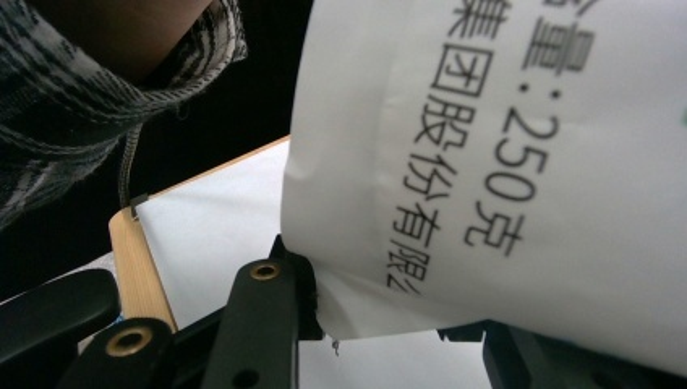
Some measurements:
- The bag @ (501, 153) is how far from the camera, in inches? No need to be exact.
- about 2 in
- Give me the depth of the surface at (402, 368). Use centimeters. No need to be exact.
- about 19 cm
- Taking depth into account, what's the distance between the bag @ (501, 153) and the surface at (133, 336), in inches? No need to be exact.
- about 3 in
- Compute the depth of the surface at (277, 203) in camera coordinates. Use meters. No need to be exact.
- about 0.34 m
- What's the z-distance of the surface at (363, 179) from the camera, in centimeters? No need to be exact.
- about 6 cm
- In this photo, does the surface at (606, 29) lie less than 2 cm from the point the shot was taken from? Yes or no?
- no
